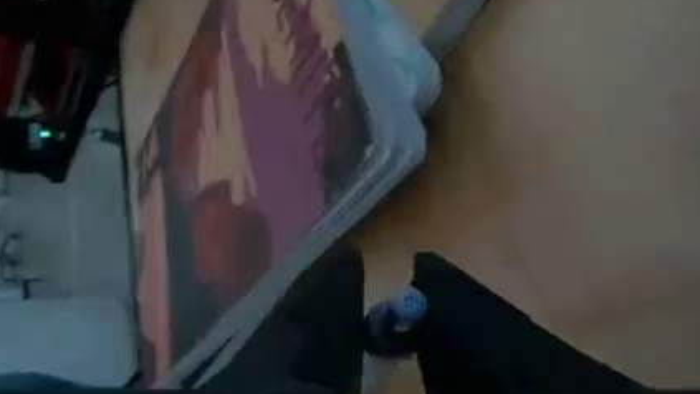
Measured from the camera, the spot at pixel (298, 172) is 176 mm away.
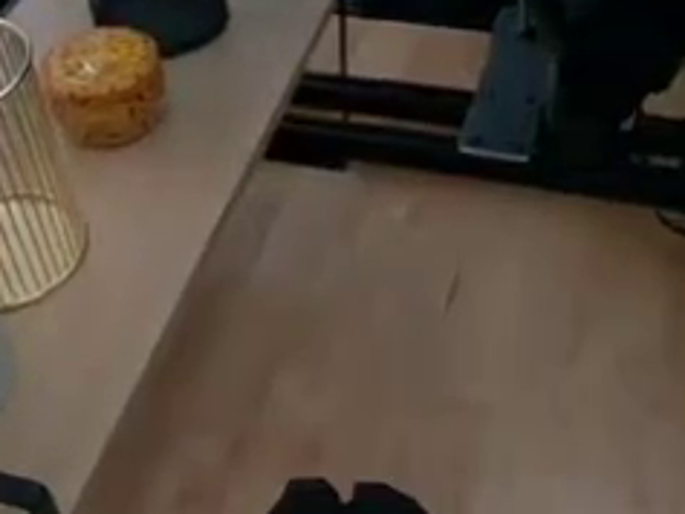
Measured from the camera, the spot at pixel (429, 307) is 603 mm away.
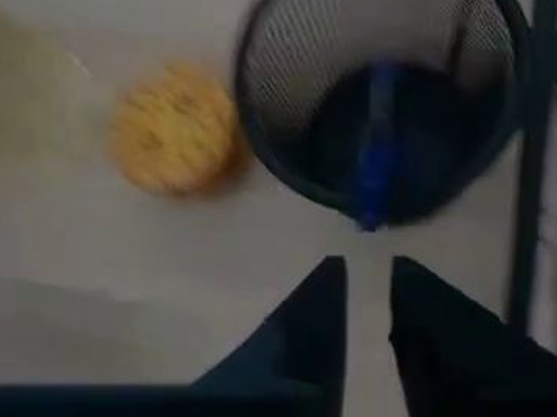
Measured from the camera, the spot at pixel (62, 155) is 281 mm away.
